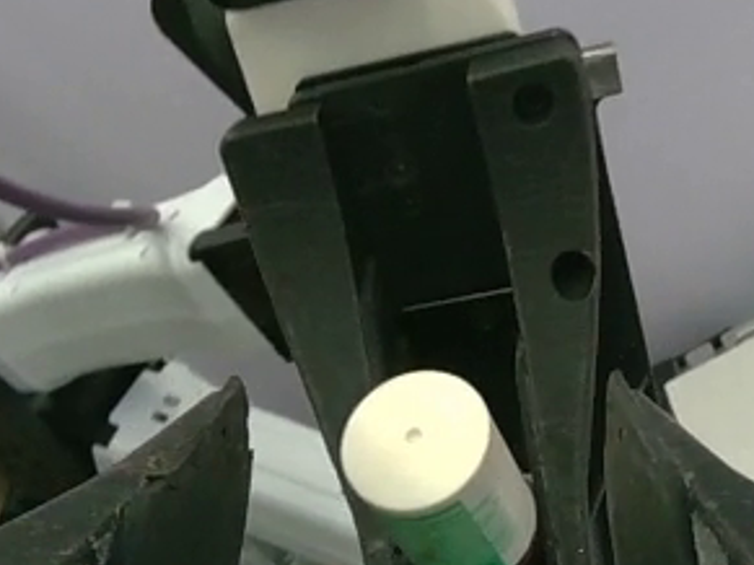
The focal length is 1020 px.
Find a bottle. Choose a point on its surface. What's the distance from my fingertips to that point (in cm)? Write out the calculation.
Where the fingertips would meet: at (426, 412), depth: about 14.9 cm
Bottle: at (428, 465), depth: about 14.6 cm
Forward = object depth - fingertip depth = 14.6 - 14.9 = -0.3 cm
Right of the fingertips: about 0.0 cm
Down from the fingertips: about 0.7 cm
Total distance = sqrt(forward^2 + right^2 + down^2) = sqrt((-0.3)^2 + 0.0^2 + 0.7^2) = 0.8 cm
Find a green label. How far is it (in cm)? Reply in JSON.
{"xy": [446, 542], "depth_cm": 15.2}
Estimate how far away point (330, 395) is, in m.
0.196
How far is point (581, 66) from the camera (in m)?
0.189
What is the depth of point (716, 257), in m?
0.747
